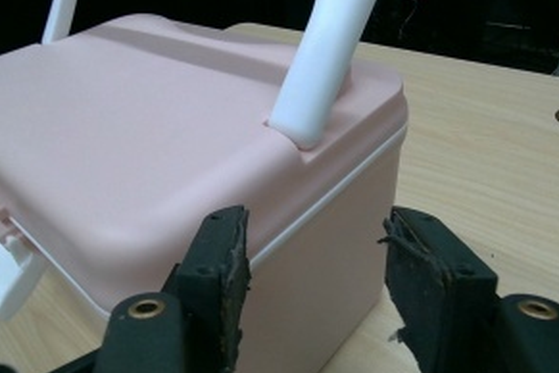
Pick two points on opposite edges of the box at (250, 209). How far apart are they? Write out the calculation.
Physical size ≈ 23.9 cm
Edge pixels: (81, 32), (358, 323)
Apparent size = √((358 - 81)² + (323 - 32)²) = 402 px
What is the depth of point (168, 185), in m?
0.114
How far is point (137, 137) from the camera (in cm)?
15.1
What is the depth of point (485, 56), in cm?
190.2
